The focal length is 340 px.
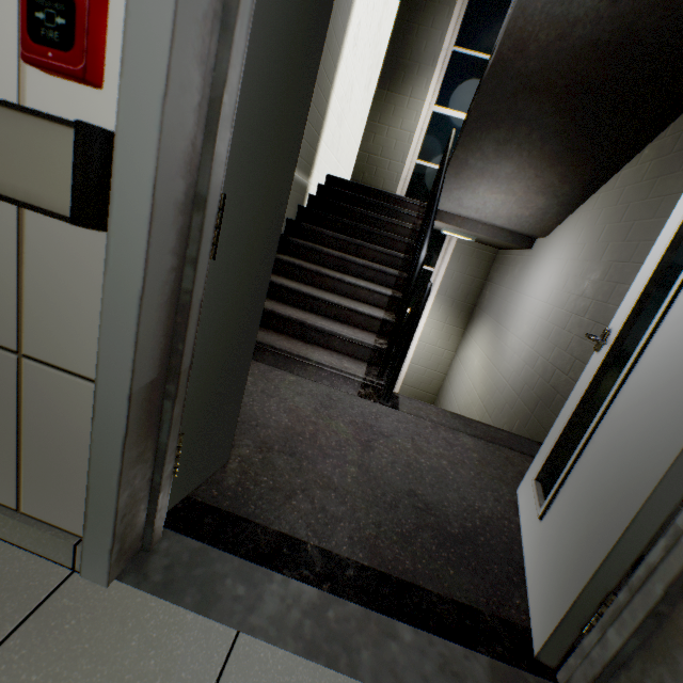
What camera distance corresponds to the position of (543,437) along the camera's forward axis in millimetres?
2992

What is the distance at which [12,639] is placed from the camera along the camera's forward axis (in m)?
0.81

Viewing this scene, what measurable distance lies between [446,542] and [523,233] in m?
4.32

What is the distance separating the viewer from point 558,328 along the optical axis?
335 centimetres

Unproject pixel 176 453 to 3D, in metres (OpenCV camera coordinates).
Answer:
(-0.53, 0.36, 1.10)

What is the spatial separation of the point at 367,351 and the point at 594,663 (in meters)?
2.06

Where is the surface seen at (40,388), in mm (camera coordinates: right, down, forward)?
(-748, 118, 848)

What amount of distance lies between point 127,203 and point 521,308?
182 inches

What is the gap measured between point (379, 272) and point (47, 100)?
2.98 m

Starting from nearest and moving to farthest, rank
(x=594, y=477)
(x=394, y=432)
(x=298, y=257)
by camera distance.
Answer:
(x=594, y=477), (x=394, y=432), (x=298, y=257)

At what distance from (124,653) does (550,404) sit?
3.27 metres

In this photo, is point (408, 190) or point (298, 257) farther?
point (408, 190)

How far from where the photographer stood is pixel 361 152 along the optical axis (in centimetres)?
620

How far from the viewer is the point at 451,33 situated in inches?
218

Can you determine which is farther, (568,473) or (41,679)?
(568,473)

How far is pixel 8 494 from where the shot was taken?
3.17 ft

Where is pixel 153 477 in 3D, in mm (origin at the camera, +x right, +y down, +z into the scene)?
(-553, 400, 1003)

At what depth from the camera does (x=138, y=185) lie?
645 millimetres

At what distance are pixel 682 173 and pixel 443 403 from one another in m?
4.73

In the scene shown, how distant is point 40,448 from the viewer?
90cm

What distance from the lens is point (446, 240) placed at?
6.50 m

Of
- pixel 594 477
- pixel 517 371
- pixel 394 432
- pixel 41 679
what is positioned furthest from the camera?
pixel 517 371

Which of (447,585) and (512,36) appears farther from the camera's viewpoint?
(512,36)
